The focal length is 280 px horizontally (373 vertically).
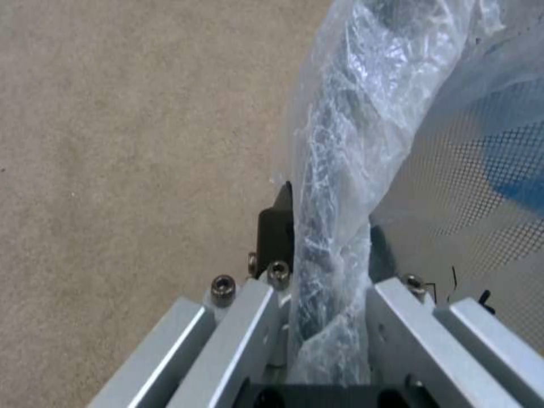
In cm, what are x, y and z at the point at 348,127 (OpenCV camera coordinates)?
(2.6, -2.1, 9.7)

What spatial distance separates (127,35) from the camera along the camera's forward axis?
0.561 m

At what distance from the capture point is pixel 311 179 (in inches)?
3.81

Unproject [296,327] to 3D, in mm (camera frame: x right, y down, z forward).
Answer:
(8, 32, 96)

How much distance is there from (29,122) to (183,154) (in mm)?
278

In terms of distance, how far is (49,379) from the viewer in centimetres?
36.9

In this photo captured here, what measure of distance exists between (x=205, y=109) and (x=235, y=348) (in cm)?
49.6

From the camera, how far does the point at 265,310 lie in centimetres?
8.6

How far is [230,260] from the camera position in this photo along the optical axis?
437 mm

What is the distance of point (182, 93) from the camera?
0.530 m

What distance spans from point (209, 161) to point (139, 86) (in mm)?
186

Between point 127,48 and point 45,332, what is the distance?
0.409m

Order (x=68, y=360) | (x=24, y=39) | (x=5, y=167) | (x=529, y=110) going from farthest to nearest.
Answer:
(x=24, y=39)
(x=5, y=167)
(x=68, y=360)
(x=529, y=110)

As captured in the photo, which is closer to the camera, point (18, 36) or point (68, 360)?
point (68, 360)

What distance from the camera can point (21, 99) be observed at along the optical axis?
0.498 meters

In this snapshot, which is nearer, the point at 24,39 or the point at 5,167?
the point at 5,167

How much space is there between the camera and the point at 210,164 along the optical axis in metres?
0.488

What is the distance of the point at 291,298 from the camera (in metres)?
0.099

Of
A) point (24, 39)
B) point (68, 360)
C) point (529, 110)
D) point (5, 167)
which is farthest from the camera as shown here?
point (24, 39)

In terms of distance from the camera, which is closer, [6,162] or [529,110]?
[529,110]

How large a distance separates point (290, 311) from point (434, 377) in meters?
0.045

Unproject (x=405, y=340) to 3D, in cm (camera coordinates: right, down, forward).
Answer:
(3.7, 2.8, 7.7)

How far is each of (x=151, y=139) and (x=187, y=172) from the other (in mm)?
84
